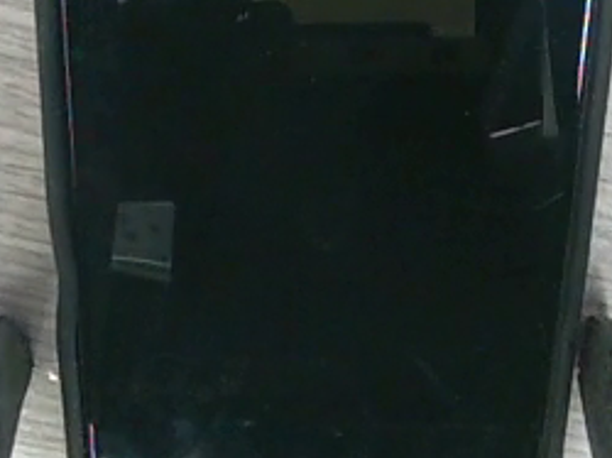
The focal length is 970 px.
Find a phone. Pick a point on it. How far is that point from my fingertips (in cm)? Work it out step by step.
Where the fingertips would meet: at (299, 346), depth ≈ 14.9 cm
Phone: at (326, 52), depth ≈ 13.1 cm
Forward = object depth - fingertip depth = 13.1 - 14.9 = -1.8 cm
Right of the fingertips ≈ 0.4 cm
Down from the fingertips ≈ -4.2 cm
Total distance = √(forward² + right² + down²) = √((-1.8)² + 0.4² + (-4.2)²) = 4.6 cm
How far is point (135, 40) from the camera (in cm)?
13.0
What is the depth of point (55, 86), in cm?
13.3
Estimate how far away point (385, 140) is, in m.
0.135
